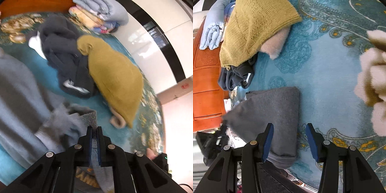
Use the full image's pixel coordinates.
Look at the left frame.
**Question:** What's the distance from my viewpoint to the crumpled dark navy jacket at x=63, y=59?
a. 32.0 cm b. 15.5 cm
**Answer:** b. 15.5 cm

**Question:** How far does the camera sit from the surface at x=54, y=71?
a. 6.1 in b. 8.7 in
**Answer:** a. 6.1 in

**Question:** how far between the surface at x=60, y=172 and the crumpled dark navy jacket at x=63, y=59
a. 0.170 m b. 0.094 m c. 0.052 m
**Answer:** a. 0.170 m

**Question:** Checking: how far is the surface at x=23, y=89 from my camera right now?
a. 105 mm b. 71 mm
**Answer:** a. 105 mm

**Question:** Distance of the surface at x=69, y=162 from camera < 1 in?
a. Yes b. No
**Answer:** b. No

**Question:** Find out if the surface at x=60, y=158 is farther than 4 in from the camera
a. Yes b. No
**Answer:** b. No

